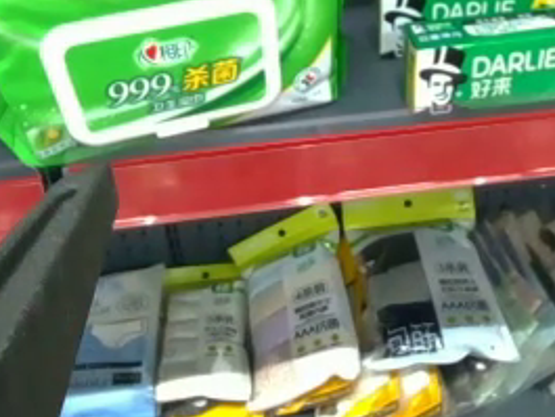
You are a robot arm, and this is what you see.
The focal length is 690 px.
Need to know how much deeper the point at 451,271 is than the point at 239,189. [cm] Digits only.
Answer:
34.0
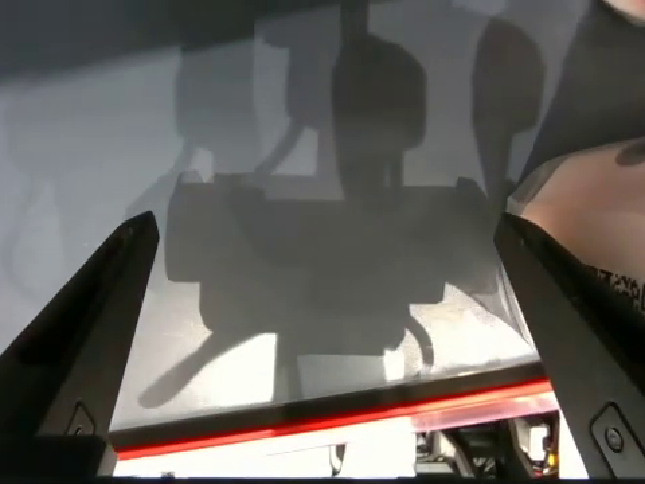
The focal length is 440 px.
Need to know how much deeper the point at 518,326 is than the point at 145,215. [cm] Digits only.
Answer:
4.1
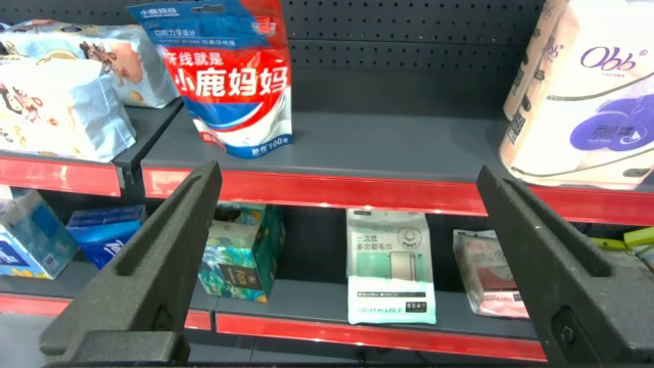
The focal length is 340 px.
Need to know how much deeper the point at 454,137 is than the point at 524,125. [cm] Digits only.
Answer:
8.8
